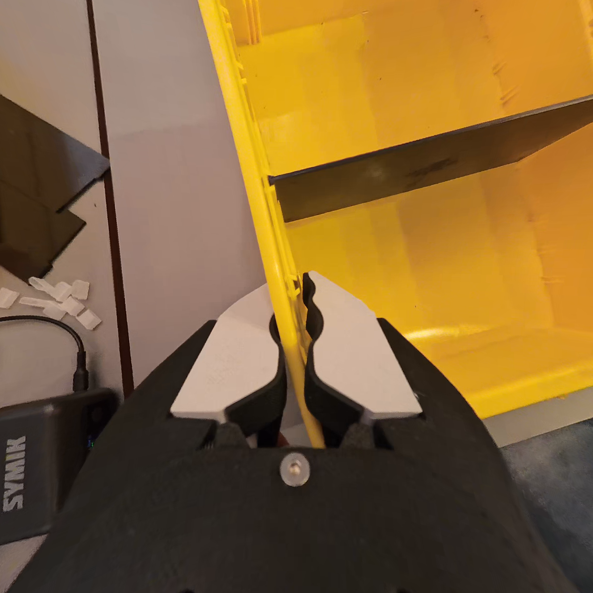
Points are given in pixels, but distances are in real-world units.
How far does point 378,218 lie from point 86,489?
196 millimetres

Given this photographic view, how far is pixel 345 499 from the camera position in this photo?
45 mm

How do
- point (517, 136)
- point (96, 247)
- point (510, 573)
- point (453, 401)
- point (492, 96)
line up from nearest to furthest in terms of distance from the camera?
point (510, 573) < point (453, 401) < point (517, 136) < point (492, 96) < point (96, 247)

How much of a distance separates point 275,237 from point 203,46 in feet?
1.100

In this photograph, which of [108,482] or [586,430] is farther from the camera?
[586,430]

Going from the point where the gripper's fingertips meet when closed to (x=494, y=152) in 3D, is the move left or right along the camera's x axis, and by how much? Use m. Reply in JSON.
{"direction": "right", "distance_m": 0.123}

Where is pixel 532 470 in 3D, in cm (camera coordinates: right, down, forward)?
(21.5, 15.9, 22.7)

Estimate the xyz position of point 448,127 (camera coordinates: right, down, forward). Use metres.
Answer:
(0.115, -0.127, 0.187)

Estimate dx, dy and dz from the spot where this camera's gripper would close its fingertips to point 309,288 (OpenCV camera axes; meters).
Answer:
(0.006, 0.007, -0.028)

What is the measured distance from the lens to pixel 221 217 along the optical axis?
0.242 meters

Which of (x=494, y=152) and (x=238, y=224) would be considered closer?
(x=494, y=152)

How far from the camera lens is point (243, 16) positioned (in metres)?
0.165

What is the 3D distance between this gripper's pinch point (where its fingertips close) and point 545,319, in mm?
201

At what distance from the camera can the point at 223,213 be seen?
0.799 ft

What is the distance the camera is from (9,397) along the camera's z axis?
20.4 centimetres

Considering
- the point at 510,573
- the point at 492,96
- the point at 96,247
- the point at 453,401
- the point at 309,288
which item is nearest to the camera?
the point at 510,573

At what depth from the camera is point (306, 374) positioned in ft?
0.256

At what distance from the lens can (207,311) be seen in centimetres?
22.2

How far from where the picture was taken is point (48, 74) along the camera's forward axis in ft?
0.881

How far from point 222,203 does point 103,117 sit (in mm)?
165

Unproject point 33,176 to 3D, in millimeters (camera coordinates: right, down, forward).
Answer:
(-258, -118, 244)

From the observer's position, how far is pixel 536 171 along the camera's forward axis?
0.594ft

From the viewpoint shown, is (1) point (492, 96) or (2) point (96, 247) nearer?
(1) point (492, 96)

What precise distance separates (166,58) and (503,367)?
0.433 metres

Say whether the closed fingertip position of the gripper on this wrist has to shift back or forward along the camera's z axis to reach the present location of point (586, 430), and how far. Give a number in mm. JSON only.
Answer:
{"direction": "forward", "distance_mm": 108}

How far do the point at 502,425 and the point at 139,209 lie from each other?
1.265ft
